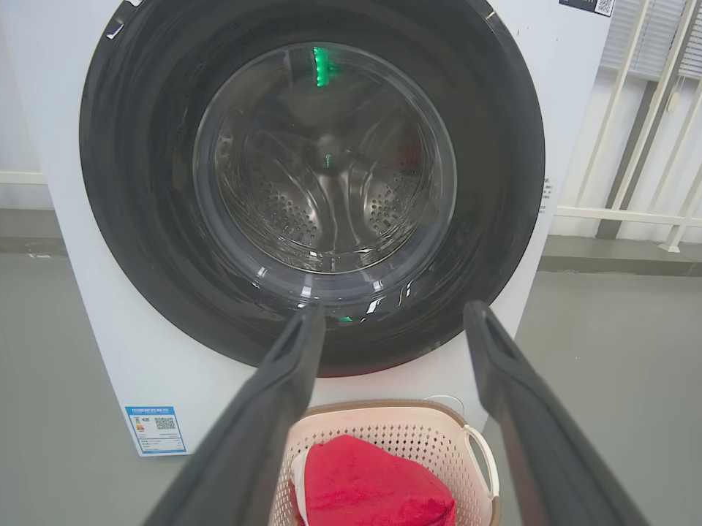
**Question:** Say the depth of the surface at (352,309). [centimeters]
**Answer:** About 49.9cm.

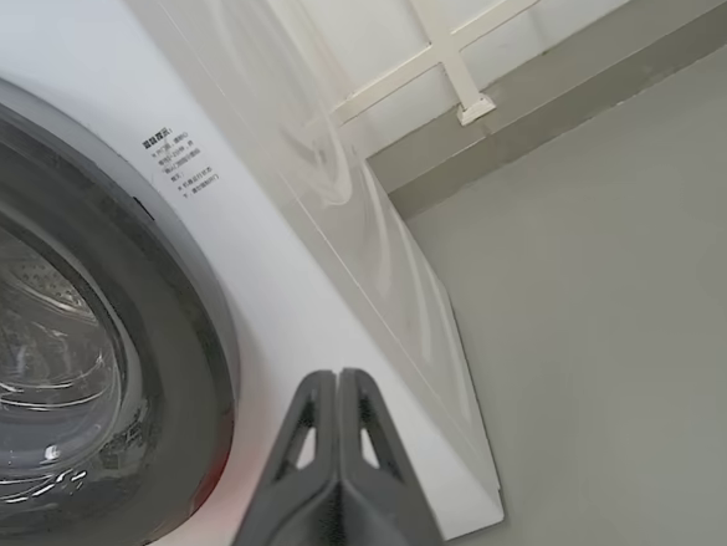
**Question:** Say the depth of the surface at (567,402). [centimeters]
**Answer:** About 73.2cm.

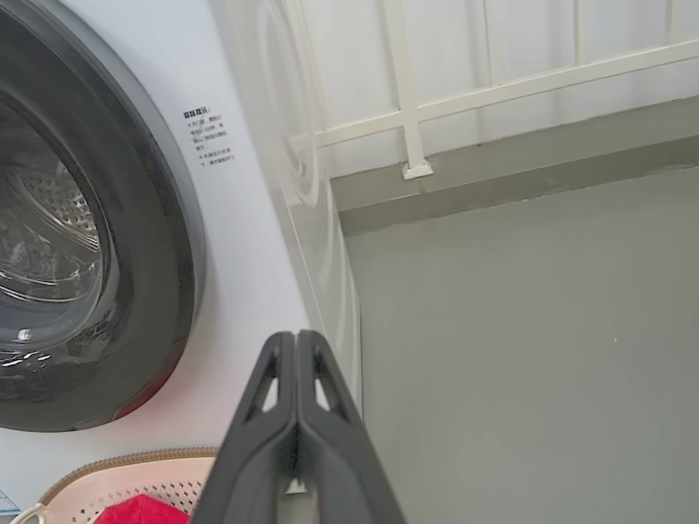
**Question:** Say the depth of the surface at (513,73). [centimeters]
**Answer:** About 139.4cm.

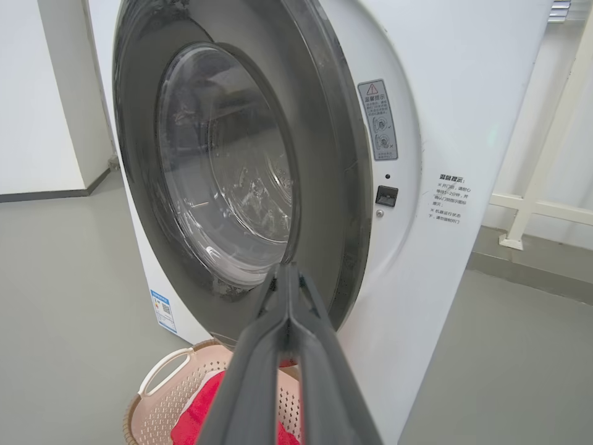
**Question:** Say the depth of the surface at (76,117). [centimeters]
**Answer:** About 157.3cm.

